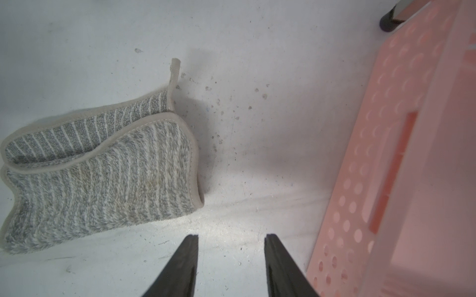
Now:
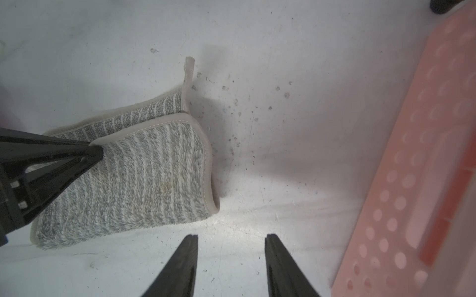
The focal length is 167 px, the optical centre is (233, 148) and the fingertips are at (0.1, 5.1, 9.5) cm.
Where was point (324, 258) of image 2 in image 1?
[300, 244]
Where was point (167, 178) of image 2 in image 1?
[153, 175]
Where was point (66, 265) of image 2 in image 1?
[38, 271]
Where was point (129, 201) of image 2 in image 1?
[111, 200]
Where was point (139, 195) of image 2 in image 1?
[123, 193]
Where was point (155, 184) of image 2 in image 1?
[140, 181]
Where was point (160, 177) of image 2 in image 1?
[146, 174]
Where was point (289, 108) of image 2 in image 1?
[267, 108]
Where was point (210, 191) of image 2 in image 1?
[196, 186]
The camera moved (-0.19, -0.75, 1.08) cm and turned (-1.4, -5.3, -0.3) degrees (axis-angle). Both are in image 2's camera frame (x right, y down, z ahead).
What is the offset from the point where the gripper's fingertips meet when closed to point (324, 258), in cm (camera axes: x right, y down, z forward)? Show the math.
Same point in image 1: (300, 244)
Lens distortion: small
With the camera's turn undone = (300, 244) rotated by (1.4, 5.3, 0.3) degrees = (317, 243)
Shift in y = 243 - 258 = -15 px
Pixels from centre = 243 - 148 = 95 px
Depth = (focal length * move down - pixels from centre * move ahead) / shift = (167 * (-0.75) - 95 * 1.08) / (-15) = (-125.25 - 102.6) / (-15) = -227.85 / (-15) = 15.2 cm
Right of the camera ~ 8.3 cm
Down from the camera ~ 9.3 cm
From the fingertips = (right, down, depth) - fingertips = (8.3, 9.3, 15.2) - (0.1, 5.1, 9.5) = (8.2, 4.2, 5.7) cm
Would the fingertips close on that exact spot? no
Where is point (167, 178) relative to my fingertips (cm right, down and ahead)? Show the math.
Same point in image 1: (153, 175)
Lens distortion: small
With the camera's turn undone = (153, 175) rotated by (1.4, 5.3, 0.3) degrees = (171, 170)
Shift in y = 170 - 178 = -8 px, too small to triangulate
Estimated depth ~ 15.5 cm
Right of the camera ~ -6.1 cm
Down from the camera ~ 2.6 cm
From the fingertips = (right, down, depth) - fingertips = (-6.1, 2.6, 15.5) - (0.1, 5.1, 9.5) = (-6.2, -2.5, 6.0) cm
Would the fingertips close on that exact spot? no
